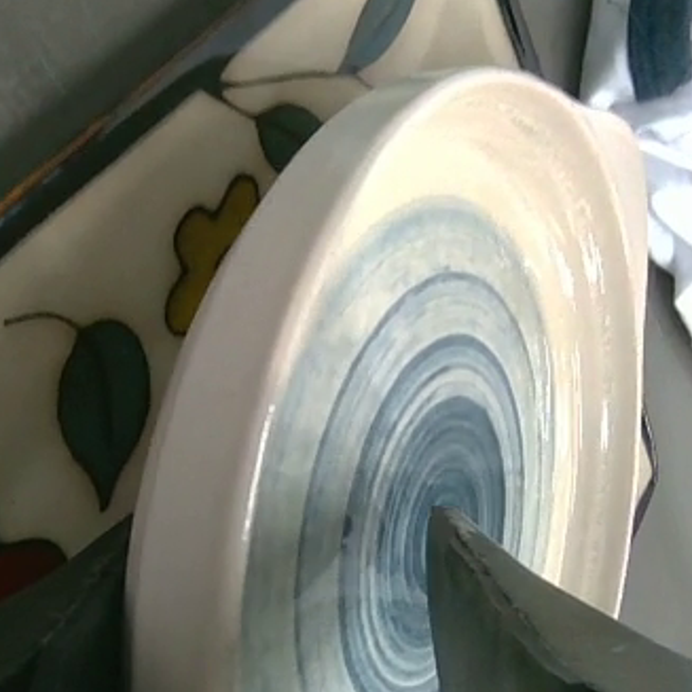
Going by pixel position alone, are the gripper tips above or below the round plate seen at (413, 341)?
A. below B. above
A.
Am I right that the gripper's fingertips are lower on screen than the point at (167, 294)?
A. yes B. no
A.
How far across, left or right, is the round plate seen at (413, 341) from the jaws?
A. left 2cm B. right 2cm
B.
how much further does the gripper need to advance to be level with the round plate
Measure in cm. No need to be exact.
3cm
